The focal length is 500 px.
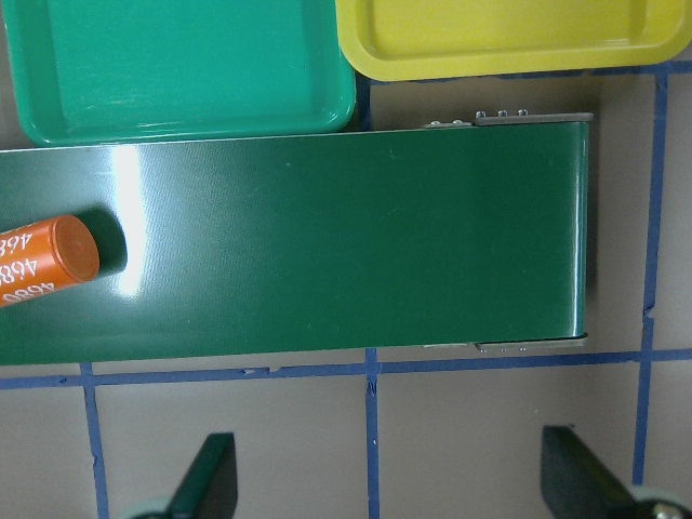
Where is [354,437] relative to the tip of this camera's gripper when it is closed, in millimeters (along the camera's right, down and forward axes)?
(-7, 99, 284)

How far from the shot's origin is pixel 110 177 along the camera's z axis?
0.339 meters

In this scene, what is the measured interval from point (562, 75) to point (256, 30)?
24.0 centimetres

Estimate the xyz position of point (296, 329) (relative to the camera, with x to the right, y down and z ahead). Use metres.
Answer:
(-0.036, 0.049, 0.354)

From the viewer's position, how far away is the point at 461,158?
335 millimetres

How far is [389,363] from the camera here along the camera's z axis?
43.1 centimetres

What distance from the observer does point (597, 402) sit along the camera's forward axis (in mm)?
440

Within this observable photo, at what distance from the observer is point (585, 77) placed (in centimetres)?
39.3

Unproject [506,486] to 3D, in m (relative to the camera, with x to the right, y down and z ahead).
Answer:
(0.143, 0.204, 0.453)

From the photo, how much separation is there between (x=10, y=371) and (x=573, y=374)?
48.7 centimetres

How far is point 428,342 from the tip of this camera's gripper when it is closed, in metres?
0.201

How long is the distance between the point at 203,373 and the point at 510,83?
34.7 cm

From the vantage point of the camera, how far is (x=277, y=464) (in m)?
0.448

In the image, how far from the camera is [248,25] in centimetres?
38.5

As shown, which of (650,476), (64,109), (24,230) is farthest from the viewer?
(650,476)

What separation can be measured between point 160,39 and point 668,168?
1.364 ft

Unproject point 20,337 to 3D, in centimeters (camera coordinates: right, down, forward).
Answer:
(-23.2, 5.5, 35.4)

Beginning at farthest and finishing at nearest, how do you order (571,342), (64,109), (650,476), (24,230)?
(650,476) → (64,109) → (571,342) → (24,230)

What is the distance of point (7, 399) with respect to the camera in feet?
1.431

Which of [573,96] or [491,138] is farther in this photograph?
[573,96]

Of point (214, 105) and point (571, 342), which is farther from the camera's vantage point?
point (214, 105)

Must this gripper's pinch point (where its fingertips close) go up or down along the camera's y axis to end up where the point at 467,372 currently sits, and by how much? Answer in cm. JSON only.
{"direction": "down", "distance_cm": 4.0}

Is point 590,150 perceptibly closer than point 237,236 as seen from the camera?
No

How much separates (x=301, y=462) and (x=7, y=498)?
27.2 cm

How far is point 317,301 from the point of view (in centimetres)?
35.1

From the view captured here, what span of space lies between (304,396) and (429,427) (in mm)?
114

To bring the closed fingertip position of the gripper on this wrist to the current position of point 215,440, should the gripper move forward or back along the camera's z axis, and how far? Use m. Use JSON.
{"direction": "back", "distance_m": 0.020}
